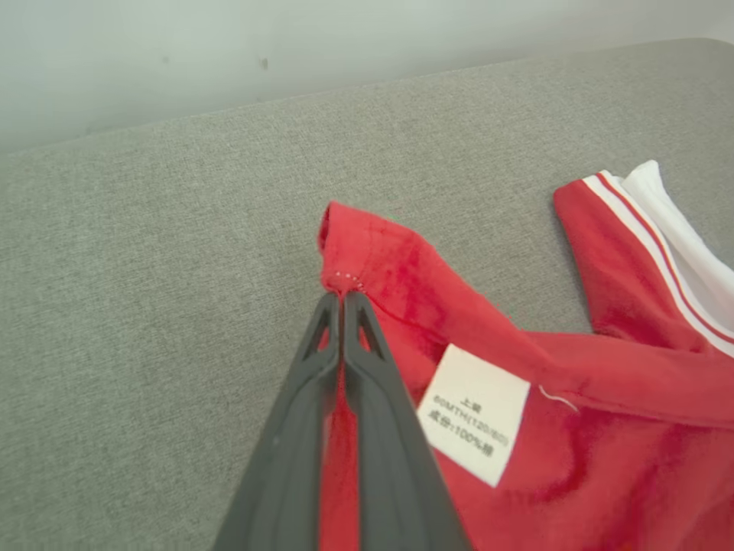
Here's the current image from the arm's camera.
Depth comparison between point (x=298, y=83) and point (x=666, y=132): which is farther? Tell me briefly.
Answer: Point (x=298, y=83), I'd say.
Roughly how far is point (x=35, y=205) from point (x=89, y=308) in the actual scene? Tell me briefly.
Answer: Somewhere around 0.067 metres.
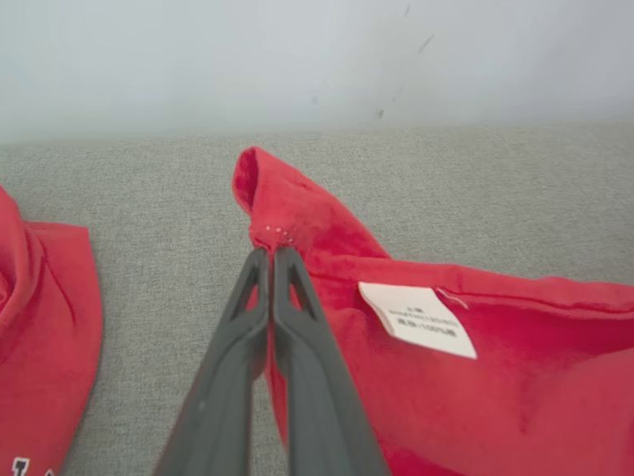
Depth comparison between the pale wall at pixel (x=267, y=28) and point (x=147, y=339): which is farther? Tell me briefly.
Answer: The pale wall at pixel (x=267, y=28), I'd say.
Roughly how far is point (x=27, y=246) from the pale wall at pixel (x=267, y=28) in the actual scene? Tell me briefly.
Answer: Somewhere around 0.314 metres.
